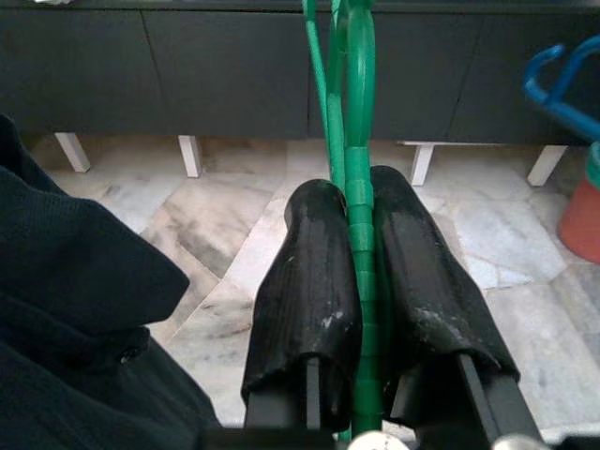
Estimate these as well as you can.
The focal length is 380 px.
Looking at this photo, what's the depth of the point at <74, 110>? Roughly is fine.
Around 992 millimeters
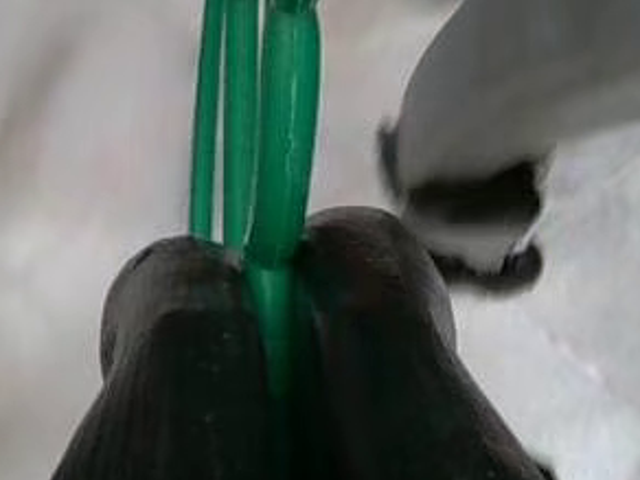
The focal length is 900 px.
Looking at this photo, what's the depth of the point at <286, 261>? Roughly is fine.
Around 85 millimeters
